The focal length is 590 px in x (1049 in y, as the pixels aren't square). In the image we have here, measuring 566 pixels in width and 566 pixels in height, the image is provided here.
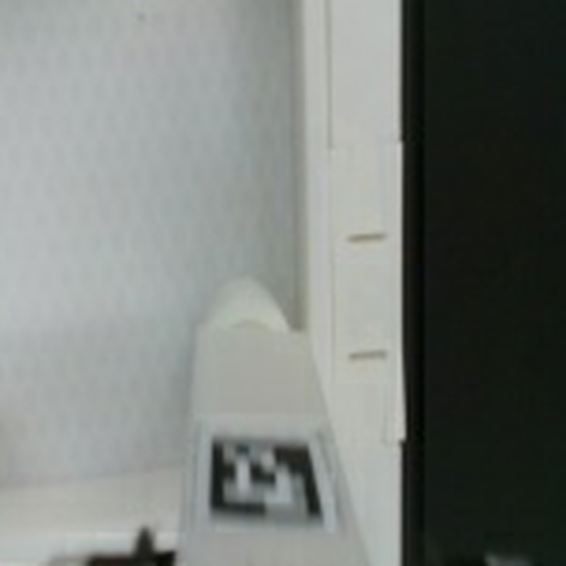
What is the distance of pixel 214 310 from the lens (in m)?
0.192

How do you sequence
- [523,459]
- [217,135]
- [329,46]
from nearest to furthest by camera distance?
[329,46], [217,135], [523,459]

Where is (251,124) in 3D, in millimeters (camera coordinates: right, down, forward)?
(-11, -30, 194)

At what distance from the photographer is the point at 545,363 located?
215 mm

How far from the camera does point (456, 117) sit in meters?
0.203

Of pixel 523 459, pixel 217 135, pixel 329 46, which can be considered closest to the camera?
pixel 329 46

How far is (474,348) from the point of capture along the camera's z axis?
21.1 cm

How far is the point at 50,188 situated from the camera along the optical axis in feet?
0.618

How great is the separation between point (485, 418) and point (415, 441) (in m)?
0.026

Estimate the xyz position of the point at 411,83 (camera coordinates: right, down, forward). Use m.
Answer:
(0.043, -0.038, 0.200)

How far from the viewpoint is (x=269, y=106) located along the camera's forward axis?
0.195 m

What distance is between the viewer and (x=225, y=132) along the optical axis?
0.635 ft

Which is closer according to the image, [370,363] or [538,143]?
[370,363]

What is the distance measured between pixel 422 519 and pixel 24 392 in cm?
14.1

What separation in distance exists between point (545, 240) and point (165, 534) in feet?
0.464

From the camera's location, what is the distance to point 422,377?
0.209 meters

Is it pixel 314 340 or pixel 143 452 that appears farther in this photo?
pixel 143 452

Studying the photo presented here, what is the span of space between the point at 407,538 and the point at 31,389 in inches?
5.28

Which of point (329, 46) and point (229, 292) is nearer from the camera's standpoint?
point (329, 46)

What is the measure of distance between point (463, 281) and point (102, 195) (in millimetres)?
124

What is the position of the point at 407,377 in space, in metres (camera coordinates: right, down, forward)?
(0.044, 0.019, 0.209)

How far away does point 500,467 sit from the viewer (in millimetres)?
216

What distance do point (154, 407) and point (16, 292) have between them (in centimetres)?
5.0
